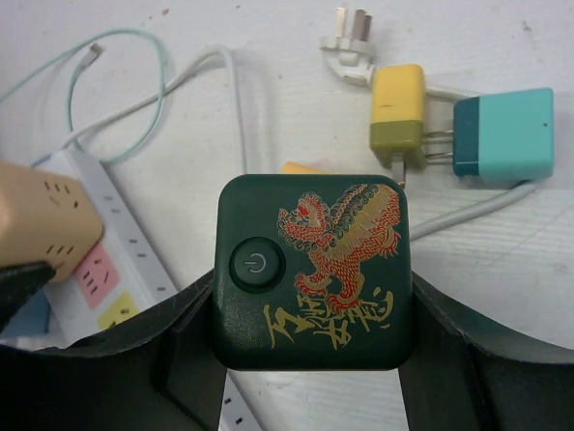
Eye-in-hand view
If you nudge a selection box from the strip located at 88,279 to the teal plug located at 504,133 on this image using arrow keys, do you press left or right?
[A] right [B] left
[A] right
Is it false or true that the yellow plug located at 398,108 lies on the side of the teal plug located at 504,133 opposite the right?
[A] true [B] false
[A] true
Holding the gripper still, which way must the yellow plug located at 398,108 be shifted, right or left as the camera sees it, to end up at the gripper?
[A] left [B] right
[A] left
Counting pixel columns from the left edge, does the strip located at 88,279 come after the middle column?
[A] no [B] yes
[A] no
